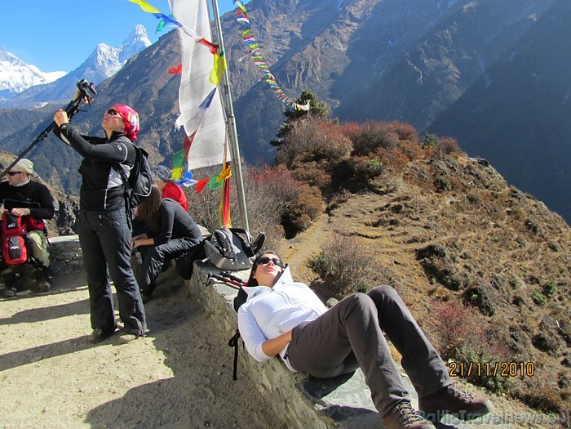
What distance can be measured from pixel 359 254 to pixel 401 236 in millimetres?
3656

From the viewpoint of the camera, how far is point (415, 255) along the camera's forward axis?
1079cm

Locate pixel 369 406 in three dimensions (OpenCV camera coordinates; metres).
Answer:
(0.39, 0.89, 1.82)

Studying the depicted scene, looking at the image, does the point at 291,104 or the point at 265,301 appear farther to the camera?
the point at 291,104

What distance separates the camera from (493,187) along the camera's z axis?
1758 centimetres

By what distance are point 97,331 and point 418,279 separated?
8.21 metres

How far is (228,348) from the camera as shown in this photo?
3.11 m

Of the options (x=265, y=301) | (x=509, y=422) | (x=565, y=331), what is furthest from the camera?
(x=565, y=331)

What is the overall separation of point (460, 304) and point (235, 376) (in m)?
7.85

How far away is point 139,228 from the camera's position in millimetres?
4395

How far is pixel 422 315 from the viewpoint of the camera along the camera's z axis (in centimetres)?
820

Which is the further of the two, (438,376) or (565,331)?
(565,331)

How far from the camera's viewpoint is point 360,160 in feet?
50.5

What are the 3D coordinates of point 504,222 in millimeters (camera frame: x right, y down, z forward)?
(8130, 303, 14547)

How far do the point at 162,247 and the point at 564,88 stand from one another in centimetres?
9043

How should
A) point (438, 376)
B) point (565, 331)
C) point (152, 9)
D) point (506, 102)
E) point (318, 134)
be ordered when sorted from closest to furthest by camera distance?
point (438, 376) → point (152, 9) → point (565, 331) → point (318, 134) → point (506, 102)

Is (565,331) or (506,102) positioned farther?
(506,102)

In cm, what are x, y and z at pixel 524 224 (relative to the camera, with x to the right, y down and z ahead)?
(913, 37, 1495)

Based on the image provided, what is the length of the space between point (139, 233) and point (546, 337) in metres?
9.26

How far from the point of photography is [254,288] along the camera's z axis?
8.33ft

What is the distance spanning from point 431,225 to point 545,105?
254 feet

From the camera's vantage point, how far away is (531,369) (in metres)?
7.18

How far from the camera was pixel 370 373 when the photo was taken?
1.70m
